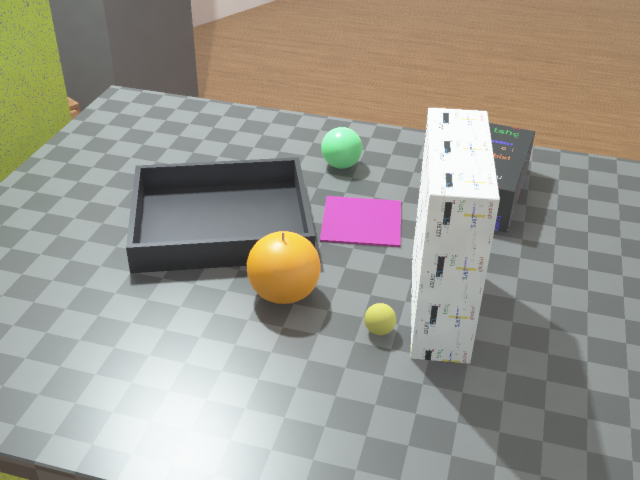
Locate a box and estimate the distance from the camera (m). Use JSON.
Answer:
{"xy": [452, 234], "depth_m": 0.706}

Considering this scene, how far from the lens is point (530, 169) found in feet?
3.630

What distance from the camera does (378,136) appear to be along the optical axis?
117.7 cm

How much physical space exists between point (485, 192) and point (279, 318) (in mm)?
278

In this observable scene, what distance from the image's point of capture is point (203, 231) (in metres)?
0.970

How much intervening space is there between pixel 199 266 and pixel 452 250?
0.327 meters

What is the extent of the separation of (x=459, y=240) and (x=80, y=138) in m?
0.673

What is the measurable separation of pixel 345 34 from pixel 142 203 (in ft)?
9.236

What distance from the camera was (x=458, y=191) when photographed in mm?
687

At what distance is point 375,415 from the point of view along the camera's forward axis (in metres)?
0.741

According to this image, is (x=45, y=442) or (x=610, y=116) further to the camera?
(x=610, y=116)

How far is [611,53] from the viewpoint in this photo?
3.527 meters

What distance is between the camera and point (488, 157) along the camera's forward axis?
73.6 cm

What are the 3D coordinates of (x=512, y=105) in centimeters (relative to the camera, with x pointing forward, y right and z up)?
(309.7, 75.9, 53.0)

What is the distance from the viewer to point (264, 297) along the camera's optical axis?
84.6 cm

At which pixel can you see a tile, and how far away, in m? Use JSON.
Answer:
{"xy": [361, 221], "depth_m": 0.991}

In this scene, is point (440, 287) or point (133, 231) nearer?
point (440, 287)

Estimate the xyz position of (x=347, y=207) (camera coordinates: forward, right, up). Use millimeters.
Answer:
(1016, 36, 42)

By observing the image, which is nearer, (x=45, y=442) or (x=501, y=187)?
(x=45, y=442)
